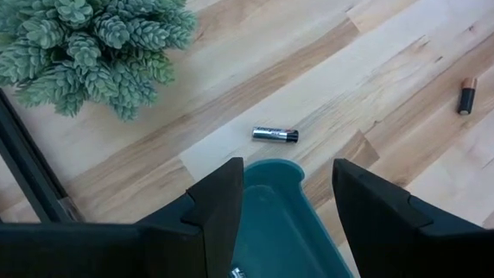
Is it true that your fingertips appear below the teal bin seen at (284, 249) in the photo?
No.

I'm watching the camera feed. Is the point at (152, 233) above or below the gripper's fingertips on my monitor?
The point at (152, 233) appears below the gripper's fingertips in the image.

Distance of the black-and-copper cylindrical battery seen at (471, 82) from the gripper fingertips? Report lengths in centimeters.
It measures 37 cm.

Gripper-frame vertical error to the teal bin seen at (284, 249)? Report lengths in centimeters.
The gripper should go 16 cm down.

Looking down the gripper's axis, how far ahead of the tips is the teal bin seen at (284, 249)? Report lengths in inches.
5 in ahead.

